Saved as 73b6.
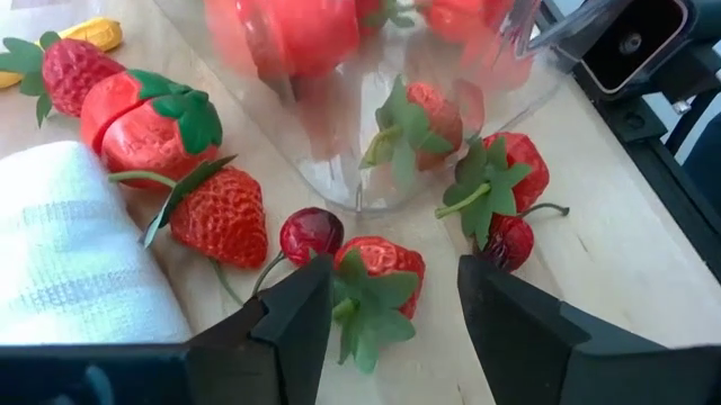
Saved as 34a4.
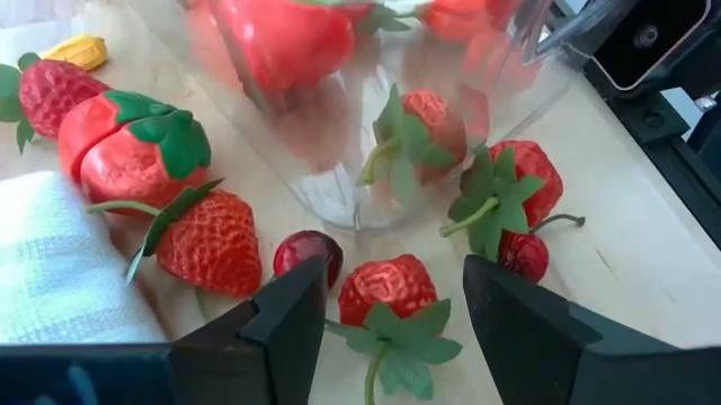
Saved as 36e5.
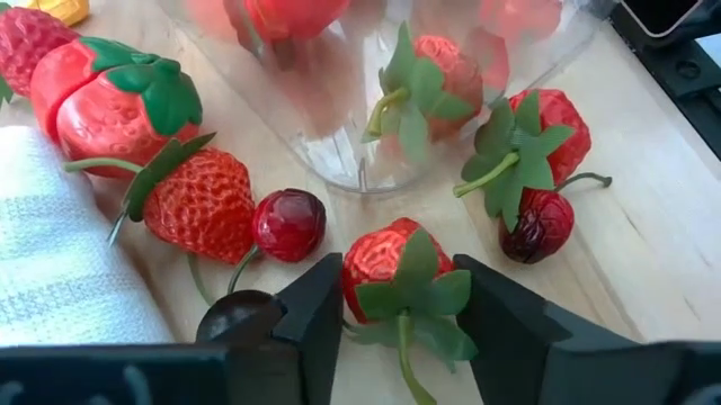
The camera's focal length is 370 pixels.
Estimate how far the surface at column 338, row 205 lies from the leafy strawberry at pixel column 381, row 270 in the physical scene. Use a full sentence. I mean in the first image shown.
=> Measured point to point, the leafy strawberry at pixel column 381, row 270 and the surface at column 338, row 205 are 4.7 cm apart.
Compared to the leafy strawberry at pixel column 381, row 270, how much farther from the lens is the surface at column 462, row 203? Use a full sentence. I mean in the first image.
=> The depth of the surface at column 462, row 203 exceeds that of the leafy strawberry at pixel column 381, row 270 by 2.1 cm.
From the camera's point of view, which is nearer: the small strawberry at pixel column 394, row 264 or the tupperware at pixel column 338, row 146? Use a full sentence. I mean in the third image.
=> For the small strawberry at pixel column 394, row 264 versus the tupperware at pixel column 338, row 146, closer to the camera is the small strawberry.
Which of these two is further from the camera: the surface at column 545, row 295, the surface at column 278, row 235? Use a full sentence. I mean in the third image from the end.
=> Of the pair the surface at column 545, row 295 and the surface at column 278, row 235, the one farther out is the surface at column 278, row 235.
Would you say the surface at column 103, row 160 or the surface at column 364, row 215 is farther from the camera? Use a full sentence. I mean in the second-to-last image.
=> In terms of distance to the camera, between the surface at column 103, row 160 and the surface at column 364, row 215 the larger belongs to the surface at column 364, row 215.
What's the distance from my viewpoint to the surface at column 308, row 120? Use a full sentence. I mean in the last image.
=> Looking through the camera, the surface at column 308, row 120 is about 14.0 cm away.
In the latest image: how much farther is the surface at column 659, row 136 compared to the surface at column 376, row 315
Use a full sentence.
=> Along the optical axis, the surface at column 659, row 136 is offset behind the surface at column 376, row 315 by 4.6 cm.
